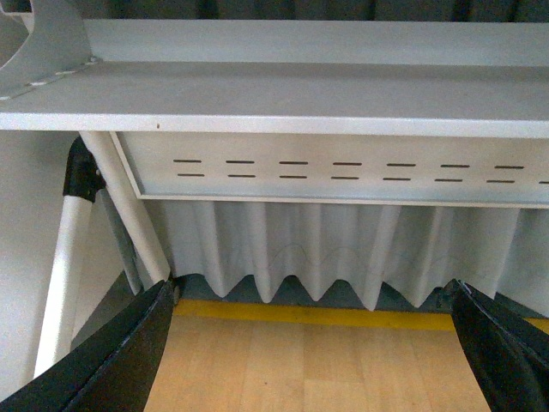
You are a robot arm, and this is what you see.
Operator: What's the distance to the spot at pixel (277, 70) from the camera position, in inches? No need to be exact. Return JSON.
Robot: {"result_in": 19}
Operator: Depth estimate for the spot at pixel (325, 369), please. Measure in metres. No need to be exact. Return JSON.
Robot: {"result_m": 0.69}
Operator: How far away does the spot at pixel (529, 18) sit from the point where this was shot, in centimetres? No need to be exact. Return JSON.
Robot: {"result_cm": 48}
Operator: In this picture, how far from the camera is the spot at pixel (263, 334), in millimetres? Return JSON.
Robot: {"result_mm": 760}
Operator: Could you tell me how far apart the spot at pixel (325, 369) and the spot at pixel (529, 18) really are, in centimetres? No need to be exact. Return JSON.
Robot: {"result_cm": 68}
